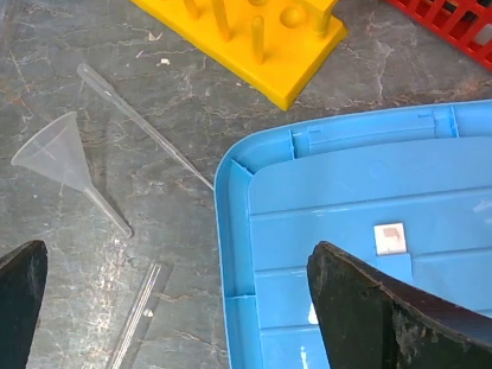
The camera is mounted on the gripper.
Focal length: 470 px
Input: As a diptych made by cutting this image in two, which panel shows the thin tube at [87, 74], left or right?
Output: left
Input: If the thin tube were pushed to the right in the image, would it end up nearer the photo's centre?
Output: yes
